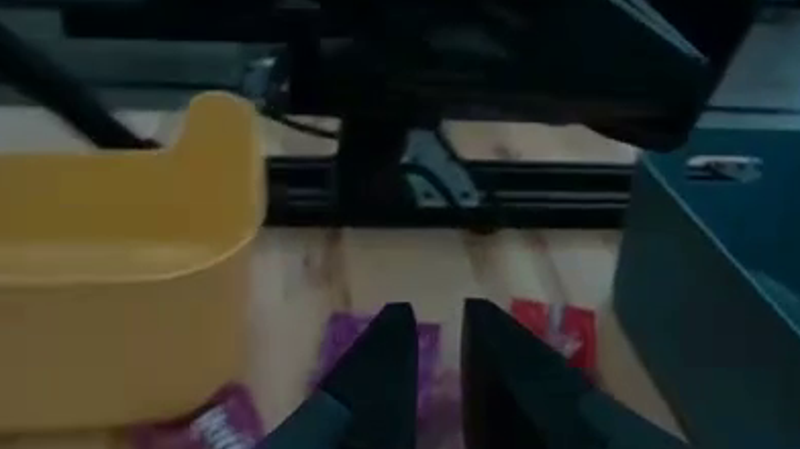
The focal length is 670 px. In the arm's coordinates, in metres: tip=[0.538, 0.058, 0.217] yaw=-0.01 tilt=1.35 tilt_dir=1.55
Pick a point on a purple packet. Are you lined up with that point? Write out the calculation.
Purple packet: pixel (205, 439)
Spot straight below the gripper: below the image
Error right in the image ≈ -0.077 m
Error up in the image ≈ 0.131 m
Image right, in the arm's axes = (cos(yaw), sin(yaw)) = (cos(-0.01), sin(-0.01)) = (1.000, -0.010)
Image up, in the arm's axes = (-sin(yaw), cos(yaw)) = (0.010, 1.000)
Move = error right · image right + error up · image up = -0.077 · (1.000, -0.010) + 0.131 · (0.010, 1.000) = (-0.076, 0.132) m
New position = tip + move = (0.538, 0.058) + (-0.076, 0.132) = (0.462, 0.190) m
Distance to move = √((-0.076)² + 0.132²) = 0.152 m
Lined up (within 0.02 m)? 0.152 ≥ 0.02, so no
